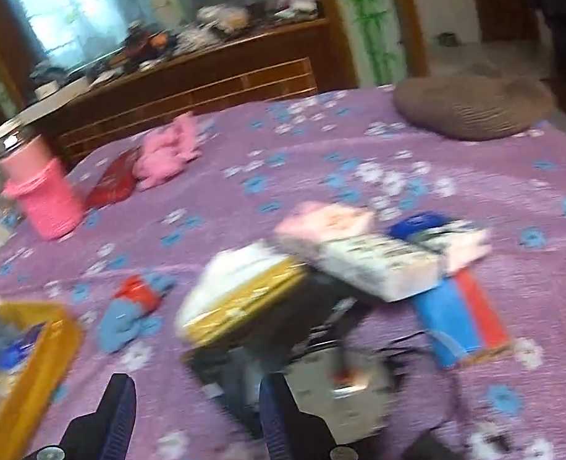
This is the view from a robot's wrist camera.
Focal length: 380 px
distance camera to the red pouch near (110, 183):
21.2 in
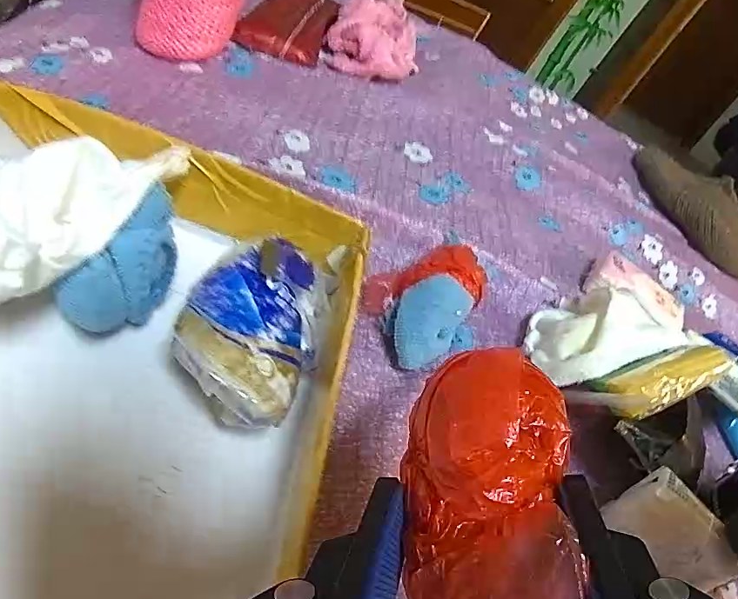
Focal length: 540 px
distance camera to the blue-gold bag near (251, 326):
7.3 in
